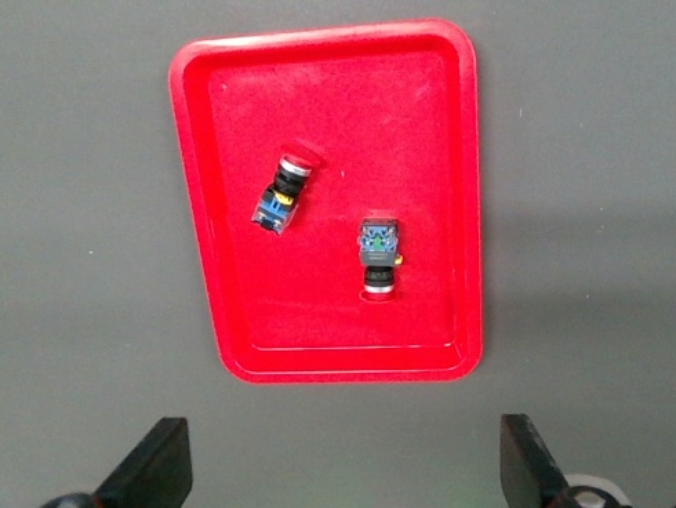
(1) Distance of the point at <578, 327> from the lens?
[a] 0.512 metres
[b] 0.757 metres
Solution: [a] 0.512 metres
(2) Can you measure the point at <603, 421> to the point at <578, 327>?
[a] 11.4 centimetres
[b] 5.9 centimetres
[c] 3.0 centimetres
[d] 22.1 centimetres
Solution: [a] 11.4 centimetres
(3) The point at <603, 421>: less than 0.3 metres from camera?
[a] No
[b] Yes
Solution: [a] No
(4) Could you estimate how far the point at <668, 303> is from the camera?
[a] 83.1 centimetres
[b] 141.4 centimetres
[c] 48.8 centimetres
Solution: [c] 48.8 centimetres
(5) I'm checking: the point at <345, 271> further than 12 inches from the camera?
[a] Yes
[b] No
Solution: [a] Yes
